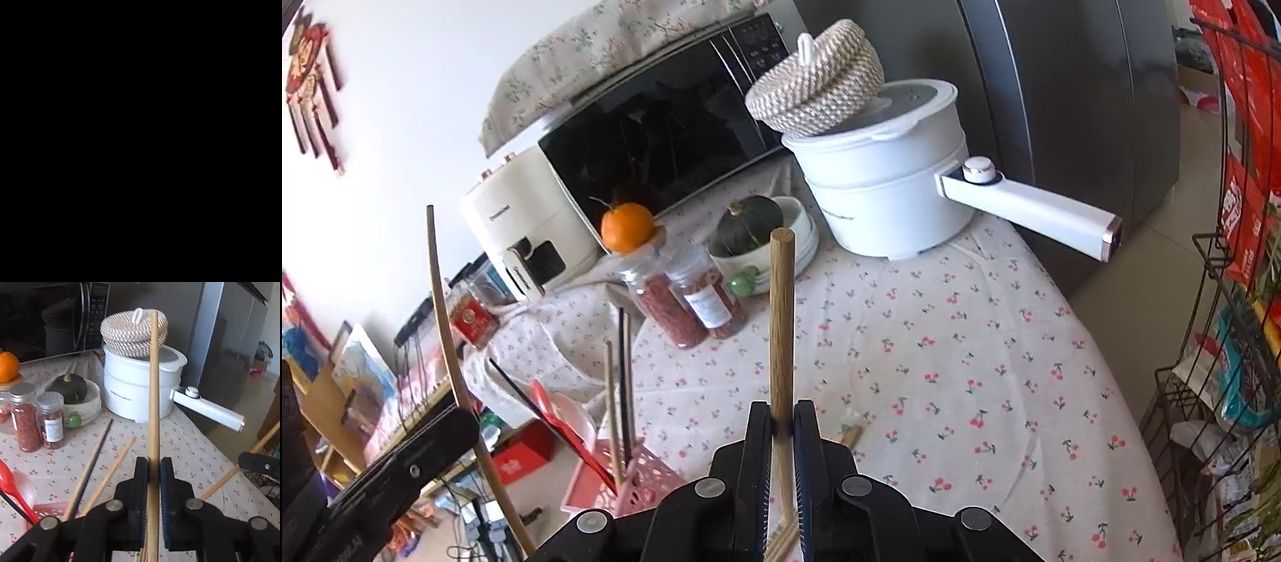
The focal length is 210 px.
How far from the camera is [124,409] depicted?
1.862ft

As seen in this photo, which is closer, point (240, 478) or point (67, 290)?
point (240, 478)

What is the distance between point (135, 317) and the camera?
49.4 cm

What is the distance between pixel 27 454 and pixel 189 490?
0.432m

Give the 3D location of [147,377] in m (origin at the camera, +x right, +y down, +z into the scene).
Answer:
(0.018, -0.107, 0.502)

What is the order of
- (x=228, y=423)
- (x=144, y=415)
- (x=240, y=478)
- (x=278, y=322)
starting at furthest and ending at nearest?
(x=278, y=322) > (x=144, y=415) > (x=228, y=423) > (x=240, y=478)

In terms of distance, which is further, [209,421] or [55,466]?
[209,421]

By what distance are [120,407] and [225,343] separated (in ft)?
1.593

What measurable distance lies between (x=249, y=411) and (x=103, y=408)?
126.8 centimetres

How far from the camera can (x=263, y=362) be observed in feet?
7.131

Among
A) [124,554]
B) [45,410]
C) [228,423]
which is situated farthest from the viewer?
[228,423]

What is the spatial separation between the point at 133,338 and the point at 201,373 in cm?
32.4

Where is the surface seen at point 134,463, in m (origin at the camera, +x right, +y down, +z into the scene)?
(-0.013, 0.091, 0.466)

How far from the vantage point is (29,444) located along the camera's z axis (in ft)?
1.368

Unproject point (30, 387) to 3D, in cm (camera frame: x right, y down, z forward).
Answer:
(-21.9, -6.7, 37.9)

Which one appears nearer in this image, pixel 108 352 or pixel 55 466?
pixel 55 466

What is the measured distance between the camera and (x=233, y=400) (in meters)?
1.244

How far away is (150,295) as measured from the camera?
0.692 metres

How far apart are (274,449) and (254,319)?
0.758 metres

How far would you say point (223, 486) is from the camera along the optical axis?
1.411ft

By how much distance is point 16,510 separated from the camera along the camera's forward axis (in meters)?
0.204

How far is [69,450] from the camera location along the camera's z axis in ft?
1.512

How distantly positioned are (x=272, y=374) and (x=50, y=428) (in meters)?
2.795
